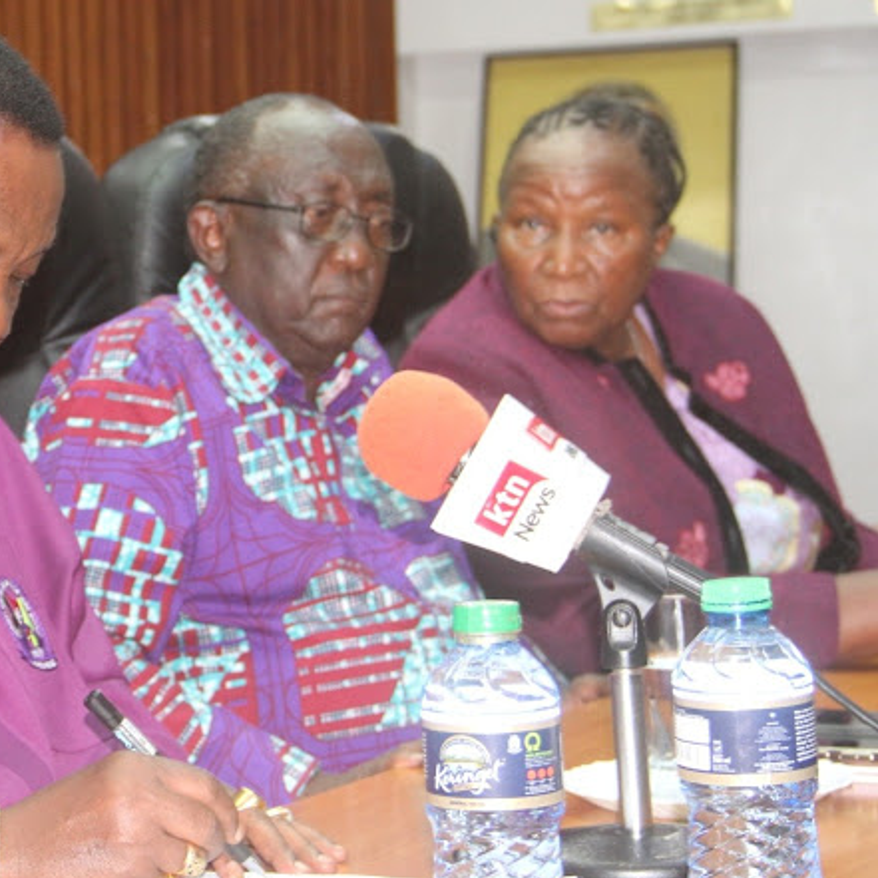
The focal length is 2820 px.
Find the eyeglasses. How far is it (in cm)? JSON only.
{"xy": [339, 221], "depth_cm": 223.3}
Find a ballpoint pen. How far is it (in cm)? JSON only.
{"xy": [148, 749], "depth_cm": 154.3}
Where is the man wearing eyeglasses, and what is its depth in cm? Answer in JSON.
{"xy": [259, 470], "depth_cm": 212.7}
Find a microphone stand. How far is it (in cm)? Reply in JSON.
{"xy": [636, 833], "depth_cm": 149.2}
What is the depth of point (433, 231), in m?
2.71
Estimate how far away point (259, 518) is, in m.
2.11
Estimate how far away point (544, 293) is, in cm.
231.2
